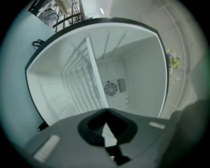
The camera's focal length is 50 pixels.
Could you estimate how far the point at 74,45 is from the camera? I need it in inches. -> 3.4 in
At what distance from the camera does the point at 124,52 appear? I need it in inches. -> 7.7 in
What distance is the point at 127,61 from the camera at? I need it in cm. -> 24.3 cm
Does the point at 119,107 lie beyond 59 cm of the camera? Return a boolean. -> false
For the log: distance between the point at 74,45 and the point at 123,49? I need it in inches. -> 6.5 in
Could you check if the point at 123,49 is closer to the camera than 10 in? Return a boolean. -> true
